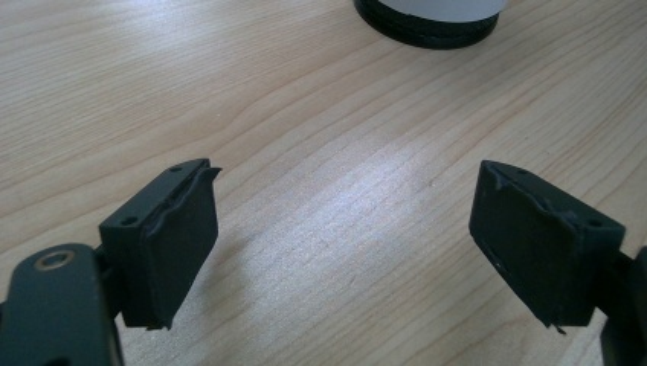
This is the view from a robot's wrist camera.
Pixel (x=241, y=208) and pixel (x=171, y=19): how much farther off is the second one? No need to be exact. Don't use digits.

Fifty-one millimetres

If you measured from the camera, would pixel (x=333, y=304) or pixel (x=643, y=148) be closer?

Pixel (x=333, y=304)

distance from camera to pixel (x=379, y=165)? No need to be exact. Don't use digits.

One hundred thirty-five millimetres

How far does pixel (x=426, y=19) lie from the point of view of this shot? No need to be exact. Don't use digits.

One hundred sixty-one millimetres

